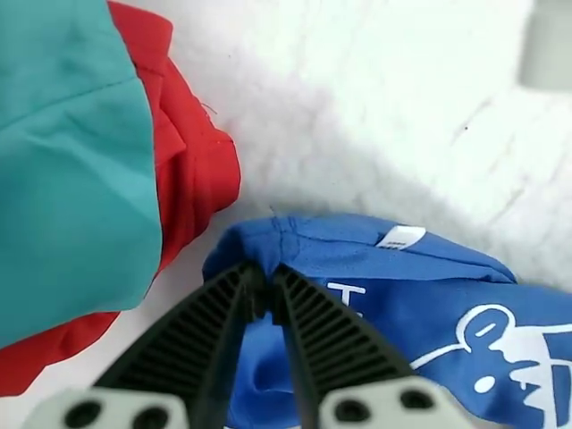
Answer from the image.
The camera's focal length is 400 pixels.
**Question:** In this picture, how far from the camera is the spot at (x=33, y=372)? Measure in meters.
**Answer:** 0.180 meters

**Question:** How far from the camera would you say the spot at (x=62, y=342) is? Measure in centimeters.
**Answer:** 18.6 centimeters

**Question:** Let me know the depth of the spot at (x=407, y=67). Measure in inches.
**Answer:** 6.8 inches

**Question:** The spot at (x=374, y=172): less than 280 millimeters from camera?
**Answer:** yes

